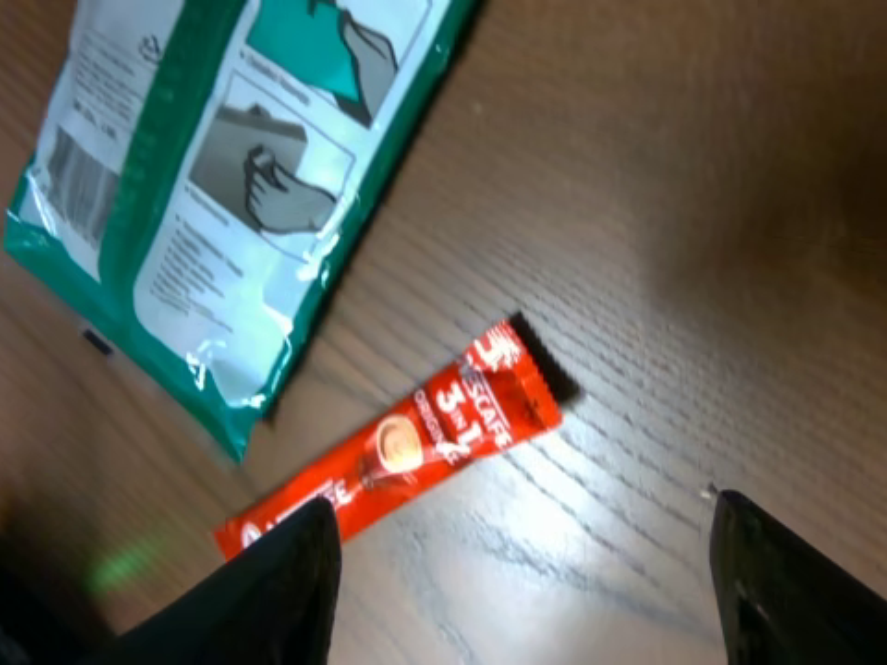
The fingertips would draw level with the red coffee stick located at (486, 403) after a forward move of 8 cm.
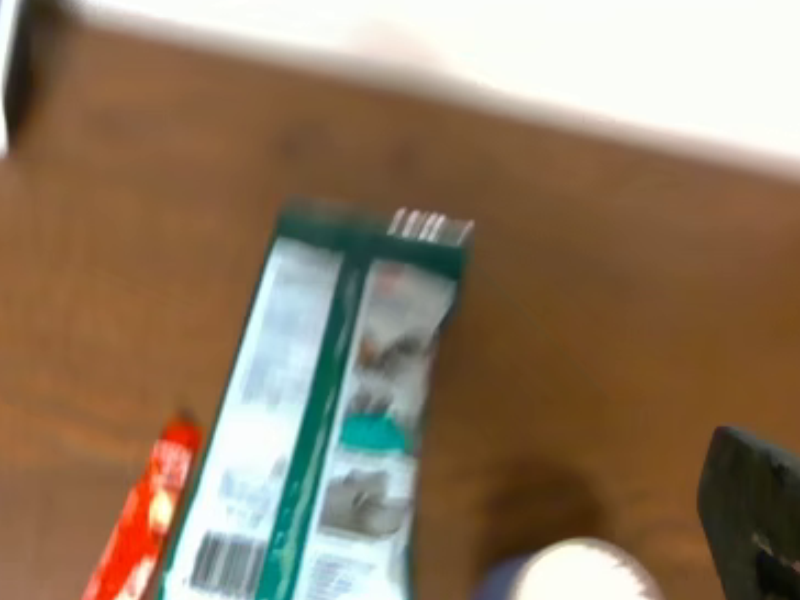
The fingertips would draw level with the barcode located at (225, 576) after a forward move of 20 cm.
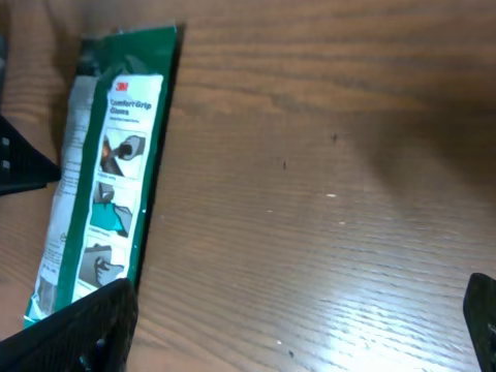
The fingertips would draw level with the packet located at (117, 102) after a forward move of 22 cm.
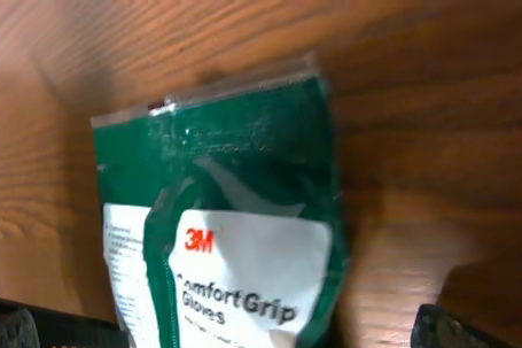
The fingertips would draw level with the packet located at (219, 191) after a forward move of 5 cm.
